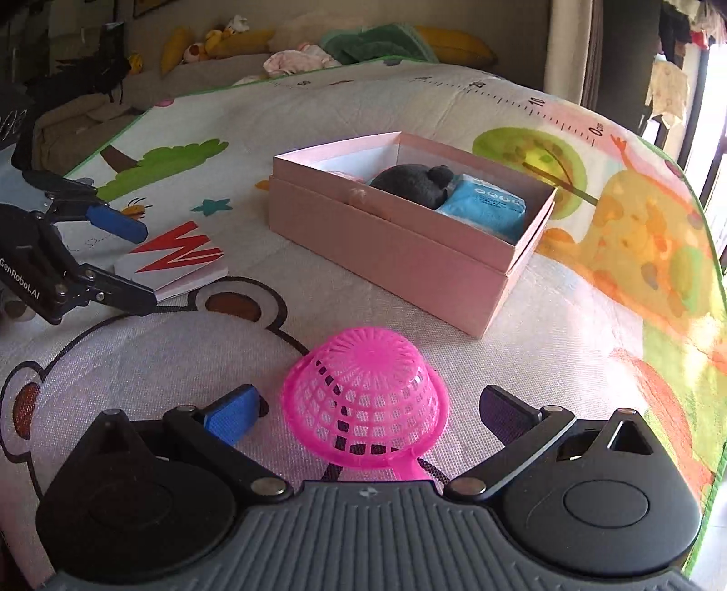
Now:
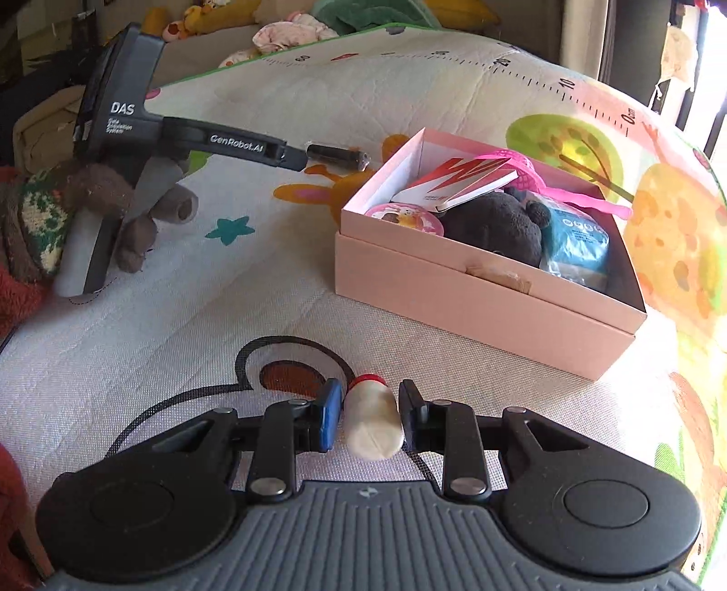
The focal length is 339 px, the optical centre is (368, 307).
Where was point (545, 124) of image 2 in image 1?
[511, 136]
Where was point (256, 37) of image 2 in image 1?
[267, 63]
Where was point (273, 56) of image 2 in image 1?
[278, 80]
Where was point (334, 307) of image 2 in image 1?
[285, 257]
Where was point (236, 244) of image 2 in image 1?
[214, 216]
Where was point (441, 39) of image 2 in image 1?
[429, 69]
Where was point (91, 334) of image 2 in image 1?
hidden
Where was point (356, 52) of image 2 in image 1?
[352, 79]
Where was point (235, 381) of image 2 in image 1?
[185, 304]
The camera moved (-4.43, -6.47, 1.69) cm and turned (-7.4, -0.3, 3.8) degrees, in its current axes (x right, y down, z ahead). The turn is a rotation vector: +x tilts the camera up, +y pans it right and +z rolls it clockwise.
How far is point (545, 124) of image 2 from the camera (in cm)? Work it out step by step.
Match in image 1: (511, 136)
Lens distortion: too large to triangulate
Depth ≈ 34.3 cm
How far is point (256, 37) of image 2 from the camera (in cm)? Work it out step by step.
Match in image 1: (267, 63)
Lens distortion: too large to triangulate
Depth ≈ 67.4 cm
